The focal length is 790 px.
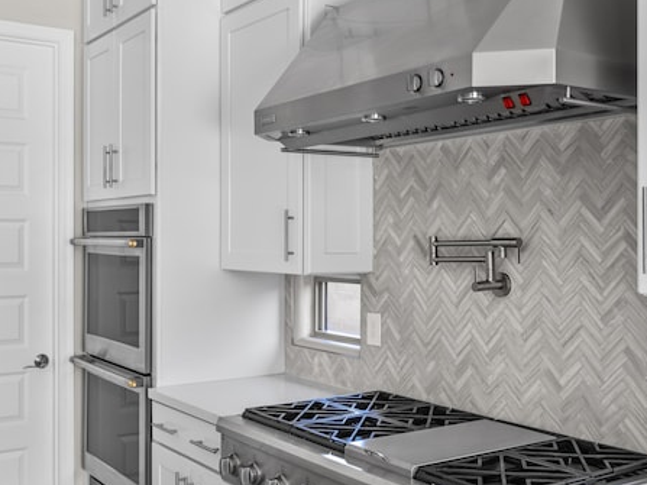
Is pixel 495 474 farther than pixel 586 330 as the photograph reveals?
No

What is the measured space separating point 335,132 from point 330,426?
85 cm

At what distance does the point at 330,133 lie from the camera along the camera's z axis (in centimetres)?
235

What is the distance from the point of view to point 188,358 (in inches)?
119

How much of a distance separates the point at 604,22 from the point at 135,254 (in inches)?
76.8

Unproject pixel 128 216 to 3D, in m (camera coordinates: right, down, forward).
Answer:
(-0.78, -0.10, 3.15)

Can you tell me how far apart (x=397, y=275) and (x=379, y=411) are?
51cm

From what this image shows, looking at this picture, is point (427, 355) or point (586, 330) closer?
point (586, 330)

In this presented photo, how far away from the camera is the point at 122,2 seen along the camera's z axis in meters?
3.23

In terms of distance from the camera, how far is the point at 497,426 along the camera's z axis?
2223mm

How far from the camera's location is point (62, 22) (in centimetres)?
363

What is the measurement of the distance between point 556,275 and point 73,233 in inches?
91.6

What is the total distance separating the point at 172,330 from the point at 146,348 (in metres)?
0.12

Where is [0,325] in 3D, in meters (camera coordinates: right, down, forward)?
(-1.44, 0.37, 3.51)

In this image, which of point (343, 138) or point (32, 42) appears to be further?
point (32, 42)

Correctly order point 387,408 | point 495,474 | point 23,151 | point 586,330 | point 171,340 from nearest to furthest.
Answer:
point 495,474
point 586,330
point 387,408
point 171,340
point 23,151

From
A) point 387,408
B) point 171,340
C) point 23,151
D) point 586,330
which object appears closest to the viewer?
point 586,330

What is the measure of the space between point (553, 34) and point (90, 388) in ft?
8.86

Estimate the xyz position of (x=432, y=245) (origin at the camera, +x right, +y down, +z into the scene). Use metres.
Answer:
(0.34, 0.01, 2.48)

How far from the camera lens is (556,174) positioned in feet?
7.10

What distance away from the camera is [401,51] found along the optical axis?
6.49ft

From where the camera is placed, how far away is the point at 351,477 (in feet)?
6.12

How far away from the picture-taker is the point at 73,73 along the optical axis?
3641mm
